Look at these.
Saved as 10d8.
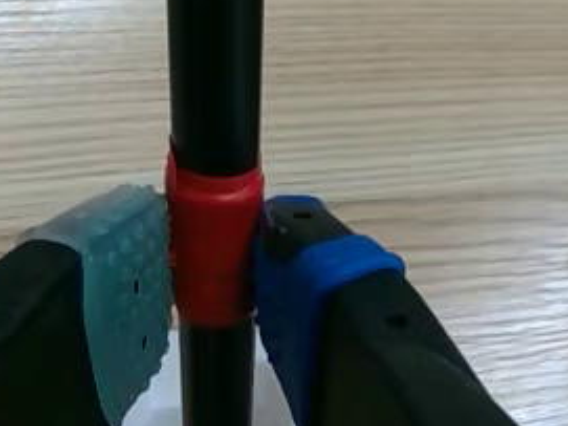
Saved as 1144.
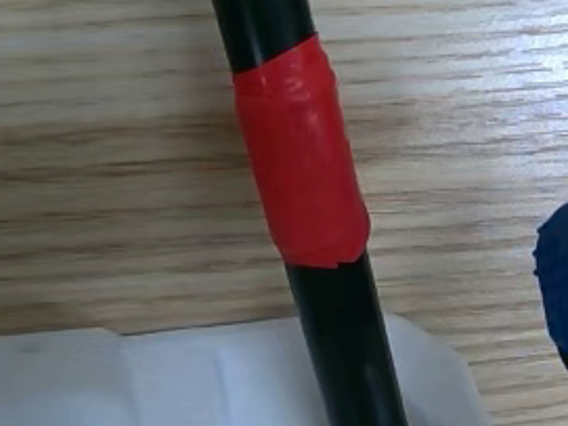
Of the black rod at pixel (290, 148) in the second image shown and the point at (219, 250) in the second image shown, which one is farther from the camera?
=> point at (219, 250) in the second image shown
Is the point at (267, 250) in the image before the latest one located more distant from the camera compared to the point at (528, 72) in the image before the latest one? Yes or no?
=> no
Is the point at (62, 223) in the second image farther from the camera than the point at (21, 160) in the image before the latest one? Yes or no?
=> no
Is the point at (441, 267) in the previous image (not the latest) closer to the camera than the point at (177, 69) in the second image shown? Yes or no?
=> no
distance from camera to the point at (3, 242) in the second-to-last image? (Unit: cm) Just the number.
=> 25.2
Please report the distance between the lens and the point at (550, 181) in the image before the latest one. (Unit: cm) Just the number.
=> 32.6
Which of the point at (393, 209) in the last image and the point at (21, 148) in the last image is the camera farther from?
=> point at (393, 209) in the last image
